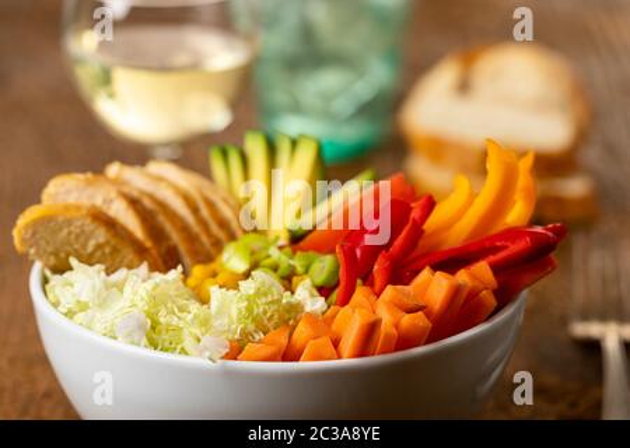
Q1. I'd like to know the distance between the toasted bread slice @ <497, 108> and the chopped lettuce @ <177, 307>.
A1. Close to 43.4 centimetres.

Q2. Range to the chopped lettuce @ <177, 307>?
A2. 60.8 centimetres.

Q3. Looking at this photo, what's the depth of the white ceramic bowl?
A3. About 58.4 centimetres from the camera.

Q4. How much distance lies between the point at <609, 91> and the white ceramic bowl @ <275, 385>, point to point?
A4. My estimate is 60.6 centimetres.

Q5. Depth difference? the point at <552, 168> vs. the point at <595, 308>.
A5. Around 19.5 centimetres deeper.

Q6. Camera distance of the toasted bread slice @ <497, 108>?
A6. I'd say 100.9 centimetres.

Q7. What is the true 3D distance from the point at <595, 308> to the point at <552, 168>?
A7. 20.5 centimetres or so.

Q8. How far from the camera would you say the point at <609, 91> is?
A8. 114.4 centimetres from the camera.

